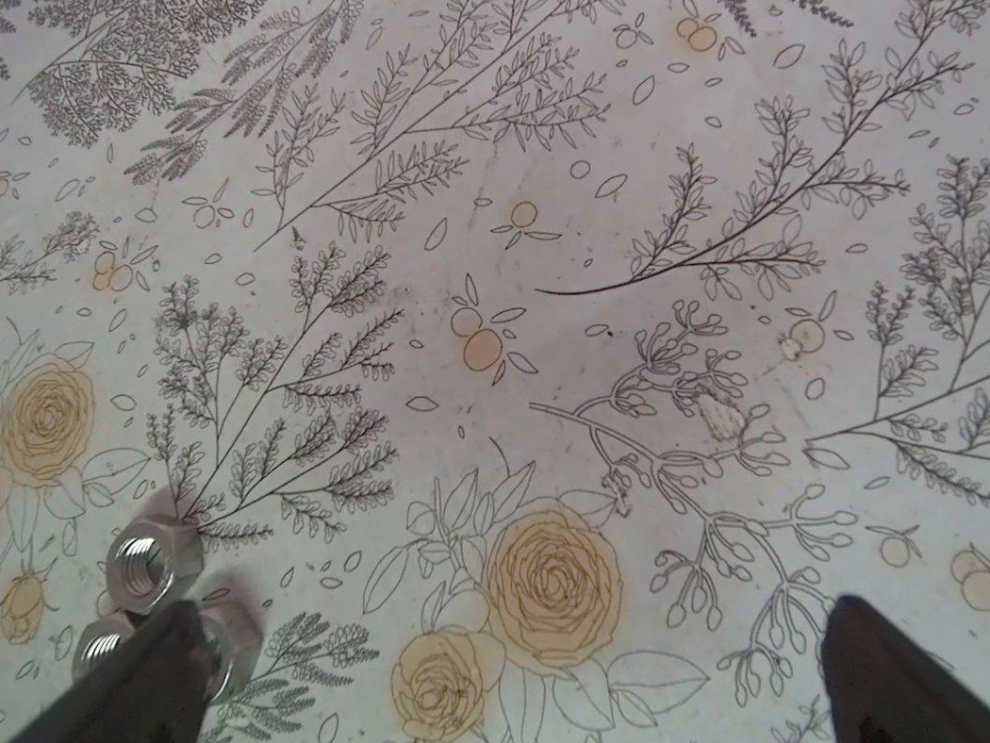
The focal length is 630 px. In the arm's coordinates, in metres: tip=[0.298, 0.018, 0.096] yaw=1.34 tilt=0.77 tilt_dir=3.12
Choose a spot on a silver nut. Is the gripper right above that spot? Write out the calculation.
Silver nut: pixel (158, 556)
Where the gripper would land: (580, 569)
Gap right in the picture ~ -0.128 m
Gap up in the picture ~ 0.001 m
Picture right, in the arm's axes = (cos(yaw), sin(yaw)) = (cos(1.34), sin(1.34)) = (0.229, 0.973)
Picture up, in the arm's axes = (-sin(yaw), cos(yaw)) = (-0.973, 0.229)
Move = gap right * picture right + gap up * picture up = -0.128 * (0.229, 0.973) + 0.001 * (-0.973, 0.229) = (-0.030, -0.124) m
Goal = tip + move = (0.298, 0.018) + (-0.030, -0.124) = (0.268, -0.106) m
Length of the move = sqrt((-0.030)**2 + (-0.124)**2) = 0.128 m
Lined up (within 0.02 m)? 0.128 >= 0.02, so no
